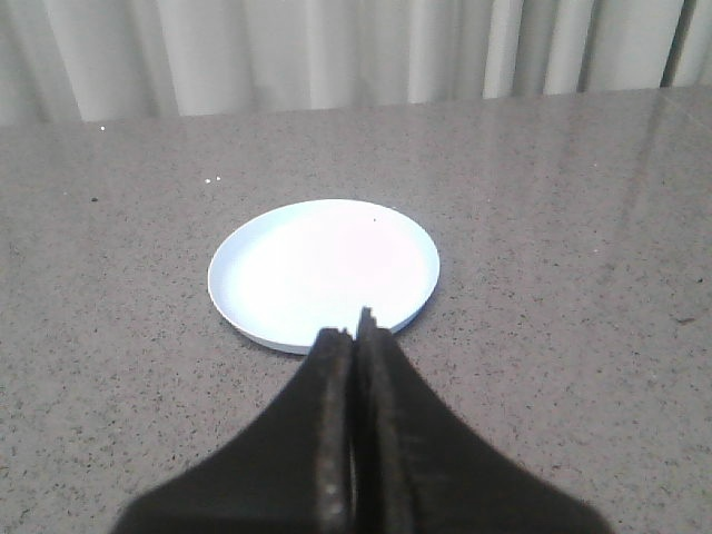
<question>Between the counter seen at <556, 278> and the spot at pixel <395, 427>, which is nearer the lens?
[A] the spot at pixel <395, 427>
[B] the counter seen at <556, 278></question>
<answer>[A] the spot at pixel <395, 427></answer>
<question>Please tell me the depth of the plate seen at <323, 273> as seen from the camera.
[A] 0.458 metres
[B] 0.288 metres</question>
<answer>[A] 0.458 metres</answer>
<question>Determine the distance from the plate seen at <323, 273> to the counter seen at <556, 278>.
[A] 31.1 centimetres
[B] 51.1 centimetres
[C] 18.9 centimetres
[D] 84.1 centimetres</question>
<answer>[C] 18.9 centimetres</answer>
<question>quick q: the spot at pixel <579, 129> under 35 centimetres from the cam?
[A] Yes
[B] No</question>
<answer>[B] No</answer>
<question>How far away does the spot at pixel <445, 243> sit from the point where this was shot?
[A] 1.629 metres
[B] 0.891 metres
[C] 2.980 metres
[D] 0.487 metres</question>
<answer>[D] 0.487 metres</answer>
